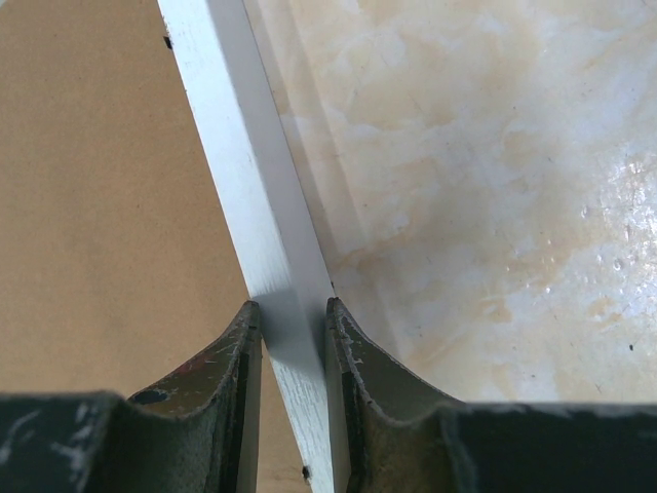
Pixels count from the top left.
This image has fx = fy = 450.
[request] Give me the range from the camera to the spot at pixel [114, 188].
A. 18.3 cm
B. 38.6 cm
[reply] A
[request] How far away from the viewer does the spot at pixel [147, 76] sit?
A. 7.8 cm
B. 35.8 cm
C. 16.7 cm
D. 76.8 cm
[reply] C
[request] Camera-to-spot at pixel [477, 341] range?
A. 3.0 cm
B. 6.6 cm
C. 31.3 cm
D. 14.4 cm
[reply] D
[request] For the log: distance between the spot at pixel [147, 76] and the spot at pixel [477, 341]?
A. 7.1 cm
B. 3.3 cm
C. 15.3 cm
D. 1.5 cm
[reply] C
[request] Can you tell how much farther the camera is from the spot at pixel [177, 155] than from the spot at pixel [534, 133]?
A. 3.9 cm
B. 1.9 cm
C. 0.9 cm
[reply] A
